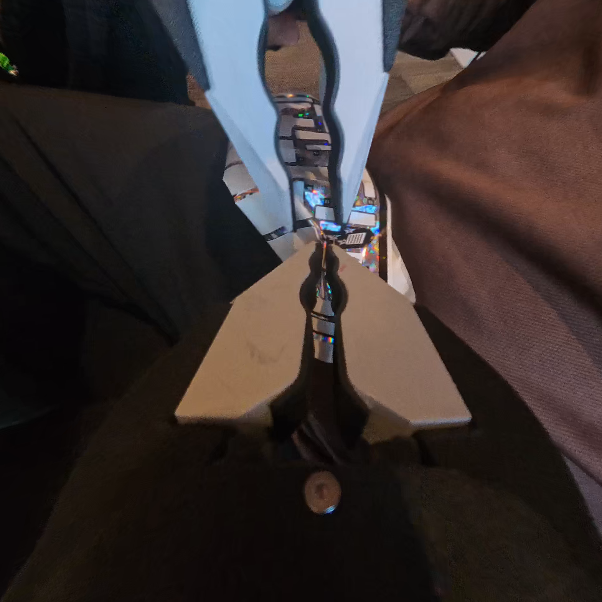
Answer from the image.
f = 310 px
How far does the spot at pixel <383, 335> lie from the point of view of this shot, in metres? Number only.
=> 0.084
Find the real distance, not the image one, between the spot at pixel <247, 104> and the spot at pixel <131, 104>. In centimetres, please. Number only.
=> 24.1
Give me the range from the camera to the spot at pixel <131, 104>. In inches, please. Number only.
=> 11.1
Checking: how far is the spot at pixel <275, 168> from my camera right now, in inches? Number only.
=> 4.9
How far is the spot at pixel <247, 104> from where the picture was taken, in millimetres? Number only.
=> 113
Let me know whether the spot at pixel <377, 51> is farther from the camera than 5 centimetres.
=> yes
